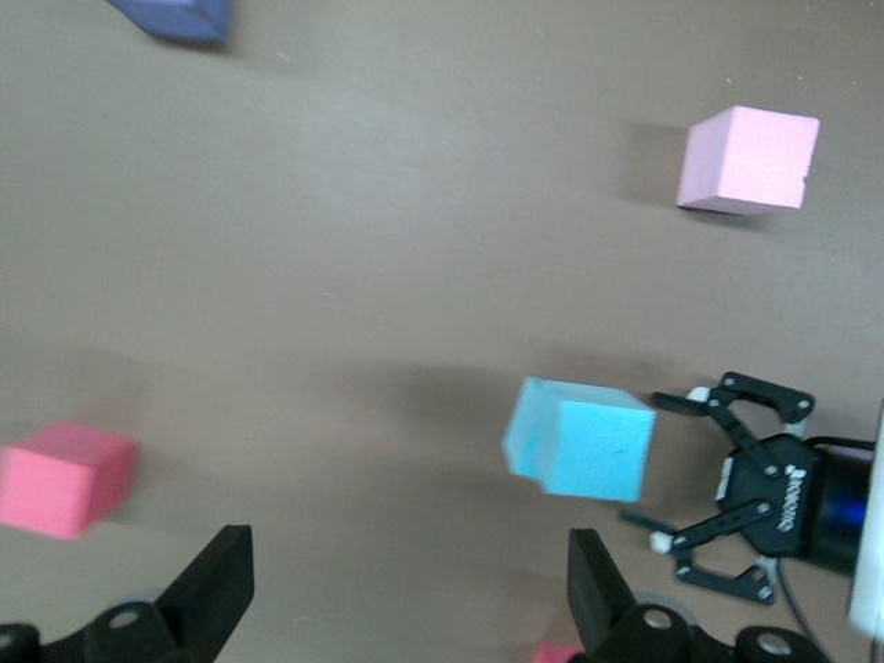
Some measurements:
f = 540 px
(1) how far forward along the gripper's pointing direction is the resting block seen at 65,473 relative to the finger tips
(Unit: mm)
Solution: 211 mm
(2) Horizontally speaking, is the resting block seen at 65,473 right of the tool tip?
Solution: No
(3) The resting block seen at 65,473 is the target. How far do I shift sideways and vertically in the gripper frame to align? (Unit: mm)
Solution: Left by 263 mm, down by 54 mm
